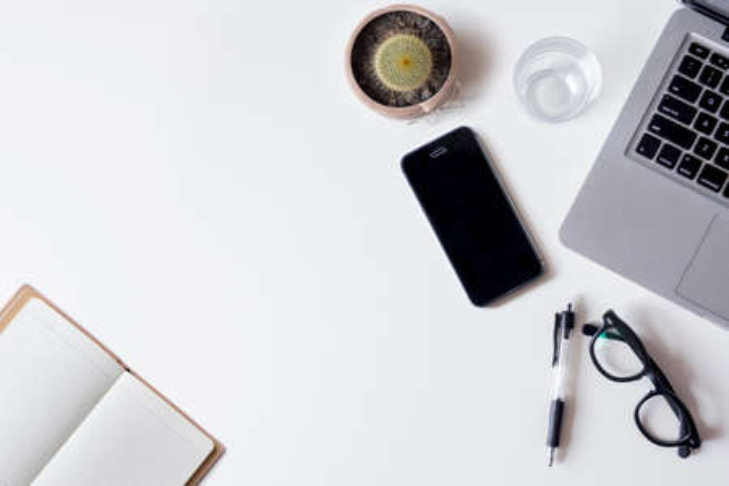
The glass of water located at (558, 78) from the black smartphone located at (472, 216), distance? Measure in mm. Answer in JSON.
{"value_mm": 135}
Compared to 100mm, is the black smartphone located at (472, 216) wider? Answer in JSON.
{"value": false}
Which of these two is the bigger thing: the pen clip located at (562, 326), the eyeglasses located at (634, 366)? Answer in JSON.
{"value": "eyeglasses"}
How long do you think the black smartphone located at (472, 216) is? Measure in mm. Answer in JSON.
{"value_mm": 139}
